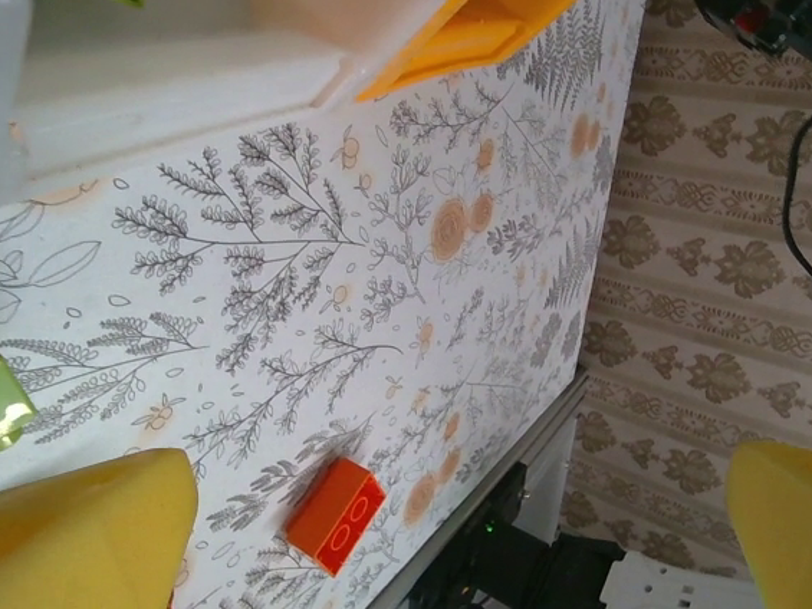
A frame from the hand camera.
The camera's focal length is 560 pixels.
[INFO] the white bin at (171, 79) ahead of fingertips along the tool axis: 6.3 centimeters
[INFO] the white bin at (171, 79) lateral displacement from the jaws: left: 6.6 centimeters
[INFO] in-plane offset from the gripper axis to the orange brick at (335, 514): left: 5.9 centimeters, down: 16.1 centimeters
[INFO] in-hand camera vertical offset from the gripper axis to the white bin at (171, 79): up: 5.5 centimeters
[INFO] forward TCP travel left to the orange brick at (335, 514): 12.5 centimeters
